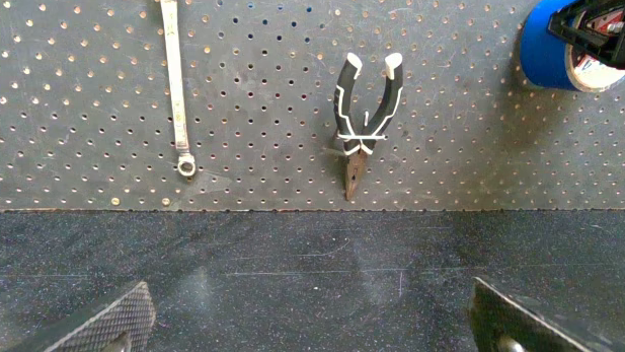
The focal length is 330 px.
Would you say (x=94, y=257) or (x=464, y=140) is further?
(x=464, y=140)

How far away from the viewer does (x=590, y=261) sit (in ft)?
1.141

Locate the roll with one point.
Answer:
(552, 46)

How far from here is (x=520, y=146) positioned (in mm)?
381

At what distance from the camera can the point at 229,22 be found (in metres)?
0.288

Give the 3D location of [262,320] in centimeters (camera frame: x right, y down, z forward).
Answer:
(-3.9, 11.3, 25.5)

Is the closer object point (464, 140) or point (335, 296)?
point (335, 296)

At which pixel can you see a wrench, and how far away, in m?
(175, 86), 0.301 m

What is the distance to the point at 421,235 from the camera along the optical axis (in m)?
0.357

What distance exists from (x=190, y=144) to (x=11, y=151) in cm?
17.2

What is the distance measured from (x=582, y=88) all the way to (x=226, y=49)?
325mm

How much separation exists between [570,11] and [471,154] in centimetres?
15.3

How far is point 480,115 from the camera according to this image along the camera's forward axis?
0.358 m

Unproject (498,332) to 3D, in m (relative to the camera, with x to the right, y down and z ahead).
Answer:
(0.047, 0.039, 0.083)

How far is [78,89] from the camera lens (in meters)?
0.294

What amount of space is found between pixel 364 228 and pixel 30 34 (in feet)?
1.170

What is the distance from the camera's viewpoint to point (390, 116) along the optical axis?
12.07 inches

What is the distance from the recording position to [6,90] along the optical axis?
28.5 centimetres
